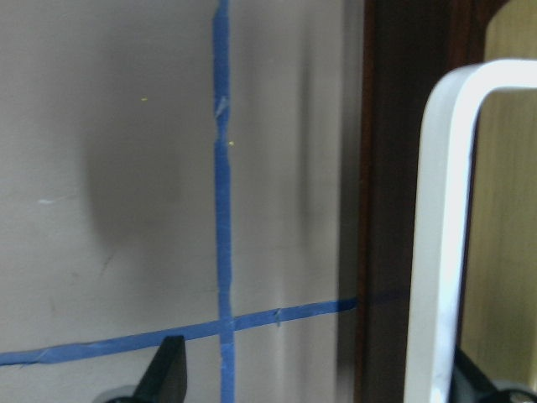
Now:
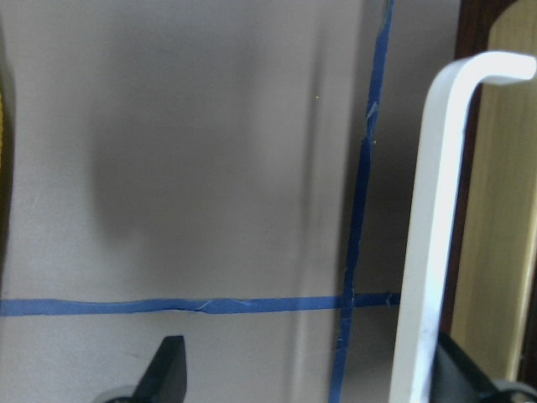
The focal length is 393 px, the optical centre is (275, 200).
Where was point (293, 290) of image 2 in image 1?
[154, 323]
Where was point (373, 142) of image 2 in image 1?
[229, 143]
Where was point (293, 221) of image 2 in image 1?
[139, 246]
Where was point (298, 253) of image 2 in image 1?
[152, 282]
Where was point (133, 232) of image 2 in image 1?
out of view
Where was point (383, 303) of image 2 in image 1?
[272, 322]
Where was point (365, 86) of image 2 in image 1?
[206, 78]
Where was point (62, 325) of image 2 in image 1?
out of view
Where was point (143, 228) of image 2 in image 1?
out of view
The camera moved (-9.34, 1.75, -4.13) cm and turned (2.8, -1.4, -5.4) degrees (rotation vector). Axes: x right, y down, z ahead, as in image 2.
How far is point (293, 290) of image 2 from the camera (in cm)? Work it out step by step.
Match in image 1: (154, 323)
Lens distortion: small
With the camera's turn undone = (154, 323) rotated by (-2.8, 1.4, 5.4) degrees = (151, 332)
Shift in x = 151 − 293 = -142 px
Pixels from centre = 151 − 275 = -124 px
Depth = (focal length × move right − pixels from centre × move ahead) ÷ shift = (393 × (-9.34) − (-124) × (-4.13)) ÷ (-142) = (-3670.62 − 512.12) ÷ (-142) = -4182.74 ÷ (-142) = 29.5 cm
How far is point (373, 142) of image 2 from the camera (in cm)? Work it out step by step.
Match in image 1: (229, 143)
Lens distortion: small
With the camera's turn undone = (229, 143) rotated by (-2.8, 1.4, 5.4) degrees = (244, 159)
Shift in x = 244 − 373 = -129 px
Pixels from centre = 244 − 275 = -31 px
Depth = (focal length × move right − pixels from centre × move ahead) ÷ shift = (393 × (-9.34) − (-31) × (-4.13)) ÷ (-129) = (-3670.62 − 128.03) ÷ (-129) = -3798.65 ÷ (-129) = 29.4 cm
